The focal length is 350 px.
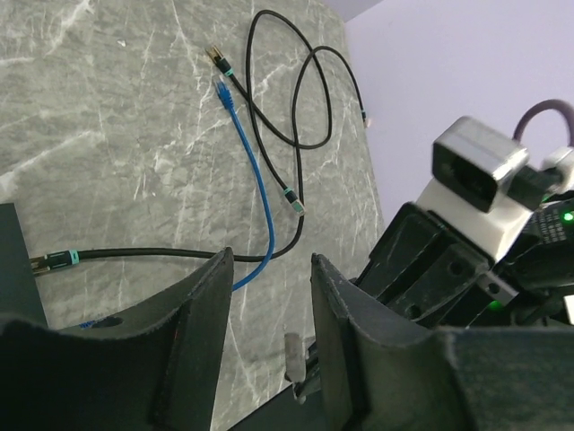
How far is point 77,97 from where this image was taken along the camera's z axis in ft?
1.011

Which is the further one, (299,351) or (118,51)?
(118,51)

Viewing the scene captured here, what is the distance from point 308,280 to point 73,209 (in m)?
0.338

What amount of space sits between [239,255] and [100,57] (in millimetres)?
249

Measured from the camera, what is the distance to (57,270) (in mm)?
271

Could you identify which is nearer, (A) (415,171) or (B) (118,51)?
(B) (118,51)

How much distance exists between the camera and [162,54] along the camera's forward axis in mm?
393

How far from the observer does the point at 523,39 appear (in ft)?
2.173

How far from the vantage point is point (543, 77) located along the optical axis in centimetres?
64.6

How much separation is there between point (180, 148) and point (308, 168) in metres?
0.261

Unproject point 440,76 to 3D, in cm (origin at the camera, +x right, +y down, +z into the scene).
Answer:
(33.6, -30.5, 75.4)

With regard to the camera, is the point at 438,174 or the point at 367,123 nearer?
the point at 438,174

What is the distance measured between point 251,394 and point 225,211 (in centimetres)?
21.5

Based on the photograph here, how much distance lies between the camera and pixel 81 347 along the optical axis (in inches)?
1.70

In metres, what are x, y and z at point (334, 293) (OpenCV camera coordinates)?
(0.013, 0.021, 0.098)

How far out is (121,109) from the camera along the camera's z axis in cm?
34.1

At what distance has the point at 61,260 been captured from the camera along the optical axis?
0.259 metres
